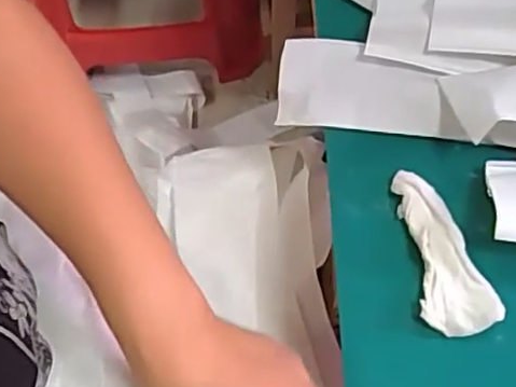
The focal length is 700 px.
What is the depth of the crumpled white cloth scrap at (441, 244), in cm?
38.1
